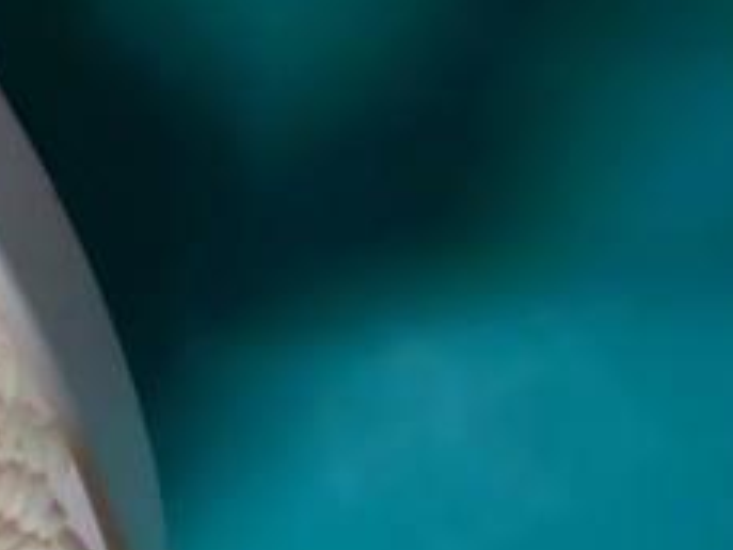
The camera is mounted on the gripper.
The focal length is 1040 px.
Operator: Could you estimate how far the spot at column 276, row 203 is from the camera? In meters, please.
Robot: The spot at column 276, row 203 sits about 0.112 m away.
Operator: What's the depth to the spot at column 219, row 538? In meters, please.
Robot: It's 0.135 m away.
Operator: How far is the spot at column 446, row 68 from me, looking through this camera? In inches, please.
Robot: I'd estimate 4.1 in.
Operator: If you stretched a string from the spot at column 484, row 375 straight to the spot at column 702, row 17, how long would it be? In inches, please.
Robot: Approximately 1.7 in.
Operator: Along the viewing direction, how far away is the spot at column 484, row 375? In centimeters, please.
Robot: I'd estimate 11.8 cm.
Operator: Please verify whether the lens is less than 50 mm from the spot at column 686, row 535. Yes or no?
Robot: no
